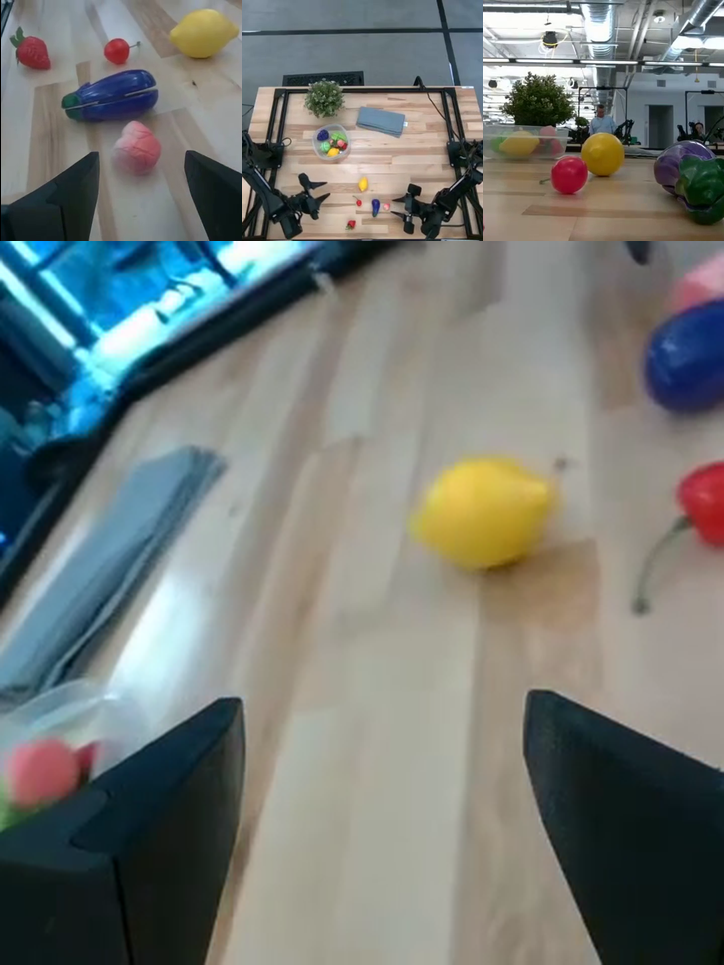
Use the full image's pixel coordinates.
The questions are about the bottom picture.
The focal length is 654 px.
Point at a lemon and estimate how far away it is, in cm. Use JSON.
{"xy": [483, 513], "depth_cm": 25.0}
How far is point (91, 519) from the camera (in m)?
0.63
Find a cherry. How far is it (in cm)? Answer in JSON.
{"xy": [718, 497], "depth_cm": 20.7}
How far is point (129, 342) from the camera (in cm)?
442.7
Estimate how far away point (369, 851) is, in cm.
22.7
